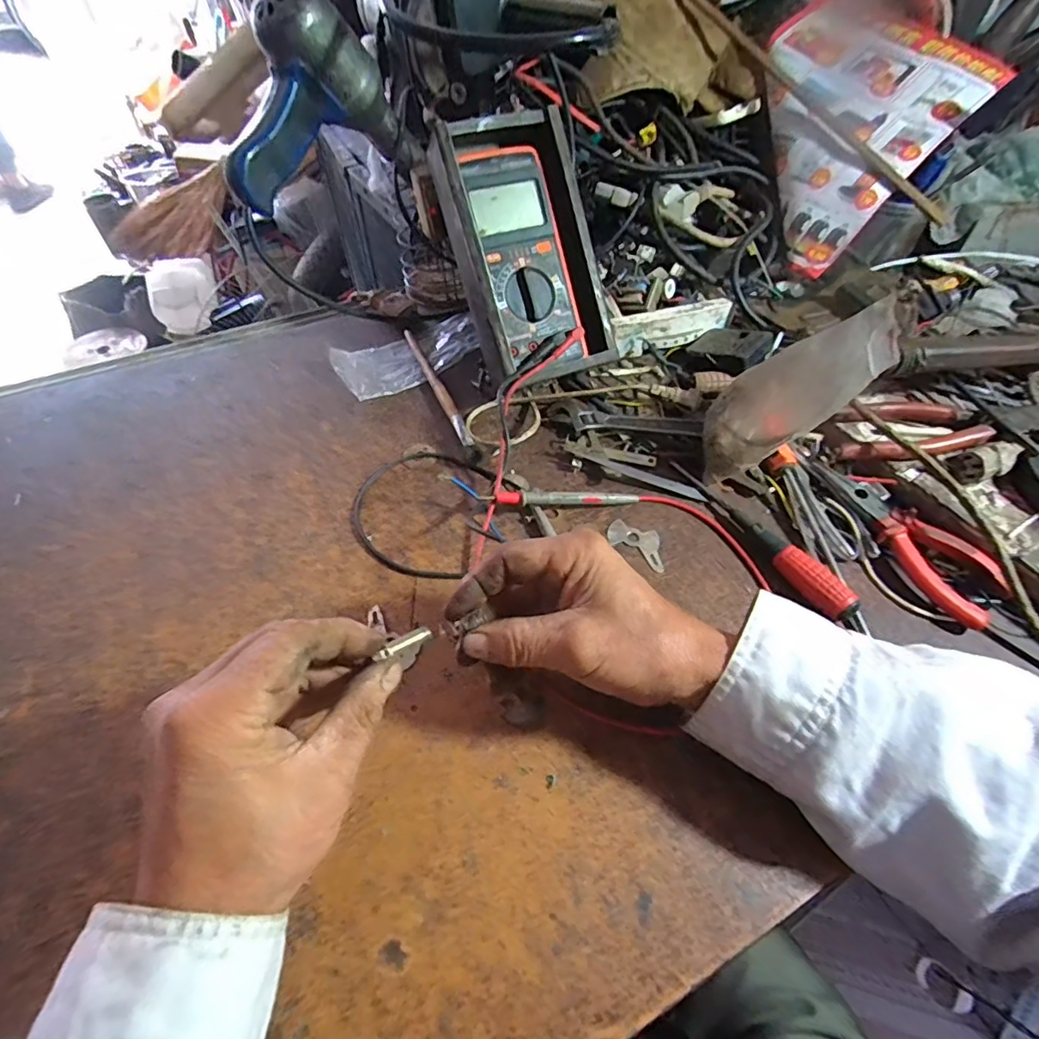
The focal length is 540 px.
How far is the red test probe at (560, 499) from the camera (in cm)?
40.9
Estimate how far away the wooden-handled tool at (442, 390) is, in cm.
49.5
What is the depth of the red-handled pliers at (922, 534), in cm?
39.3
